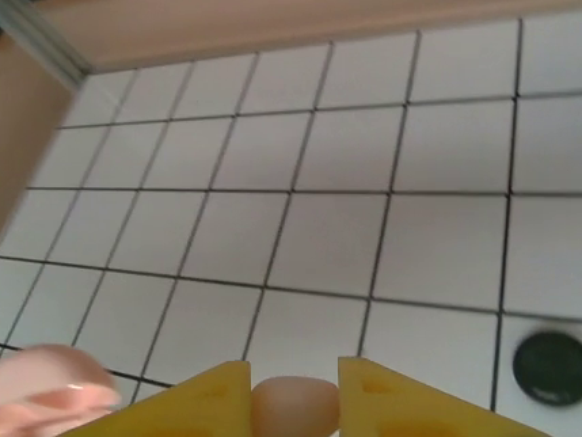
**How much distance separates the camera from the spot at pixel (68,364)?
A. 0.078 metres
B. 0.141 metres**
B

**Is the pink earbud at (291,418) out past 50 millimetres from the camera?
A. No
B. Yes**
B

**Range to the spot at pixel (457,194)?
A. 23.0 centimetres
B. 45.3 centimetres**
B

